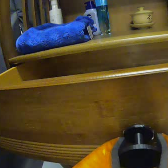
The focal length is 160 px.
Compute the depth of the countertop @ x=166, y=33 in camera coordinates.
26.1 cm.

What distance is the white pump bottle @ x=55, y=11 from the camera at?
53.9 cm.

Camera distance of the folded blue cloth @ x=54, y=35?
34.8 cm.

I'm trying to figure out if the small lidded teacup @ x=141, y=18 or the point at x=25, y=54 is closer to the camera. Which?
The point at x=25, y=54.

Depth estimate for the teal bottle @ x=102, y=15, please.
51.6 cm.

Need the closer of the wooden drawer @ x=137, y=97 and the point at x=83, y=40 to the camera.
The wooden drawer @ x=137, y=97.

